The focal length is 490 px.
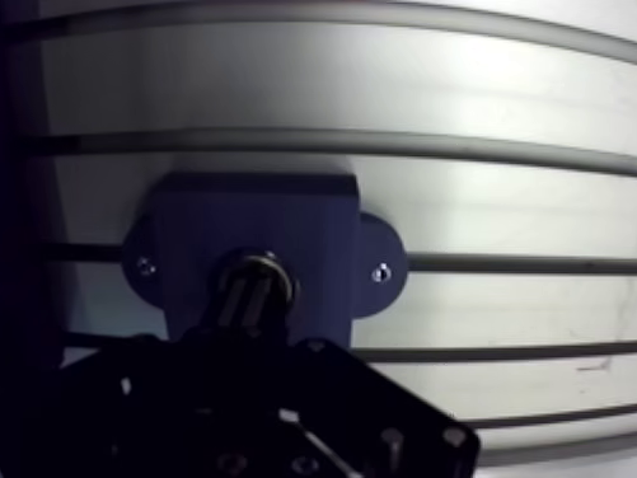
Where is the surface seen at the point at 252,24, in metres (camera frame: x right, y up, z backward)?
(-0.024, 0.077, -0.163)

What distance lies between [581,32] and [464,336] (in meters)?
0.145

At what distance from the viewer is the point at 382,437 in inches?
3.74

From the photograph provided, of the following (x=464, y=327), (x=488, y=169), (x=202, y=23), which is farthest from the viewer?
(x=464, y=327)

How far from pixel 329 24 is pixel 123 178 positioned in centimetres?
10.1

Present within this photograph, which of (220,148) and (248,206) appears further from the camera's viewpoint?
(220,148)

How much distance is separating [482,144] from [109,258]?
168mm

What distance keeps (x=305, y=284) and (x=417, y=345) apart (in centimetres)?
7.4

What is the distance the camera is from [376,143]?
18.5cm

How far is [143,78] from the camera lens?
0.560ft

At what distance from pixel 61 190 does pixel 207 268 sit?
8.0 cm

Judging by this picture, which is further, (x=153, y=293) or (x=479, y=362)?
(x=479, y=362)

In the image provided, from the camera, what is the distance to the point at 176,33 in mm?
164

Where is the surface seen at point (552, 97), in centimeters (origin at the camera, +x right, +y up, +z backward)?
(9.1, 5.6, -16.9)

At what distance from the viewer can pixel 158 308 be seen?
0.645ft

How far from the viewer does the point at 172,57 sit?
0.167 metres

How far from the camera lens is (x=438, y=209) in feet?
0.627

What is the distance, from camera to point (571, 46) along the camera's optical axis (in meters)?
0.164

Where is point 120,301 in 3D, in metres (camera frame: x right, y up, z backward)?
(-0.093, -0.029, -0.213)

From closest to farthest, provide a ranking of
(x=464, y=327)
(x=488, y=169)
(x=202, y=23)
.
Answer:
(x=202, y=23) → (x=488, y=169) → (x=464, y=327)

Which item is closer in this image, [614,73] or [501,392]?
[614,73]

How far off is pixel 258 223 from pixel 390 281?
5.9cm

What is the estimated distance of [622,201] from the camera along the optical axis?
187 mm
